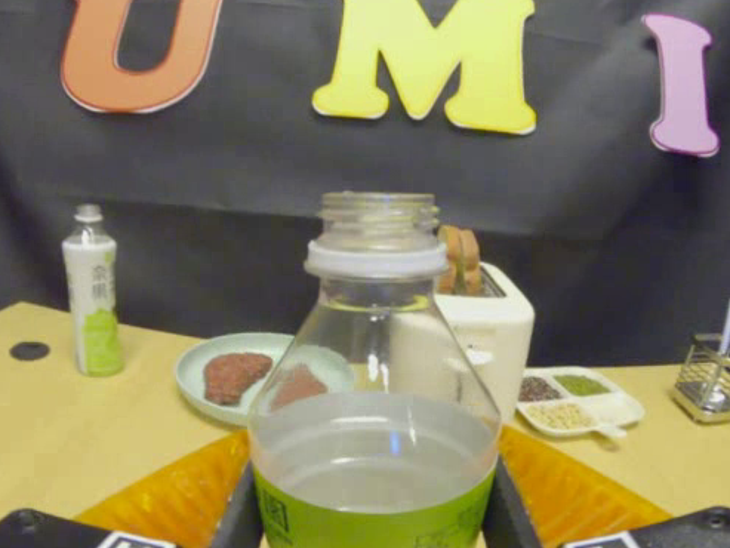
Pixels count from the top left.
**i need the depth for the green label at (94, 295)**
Looks like 45.9 centimetres.

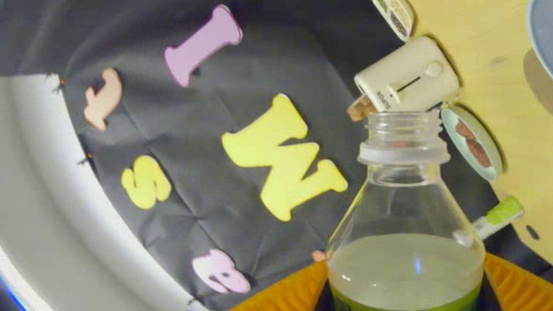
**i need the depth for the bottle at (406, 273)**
Looks like 8.7 centimetres.

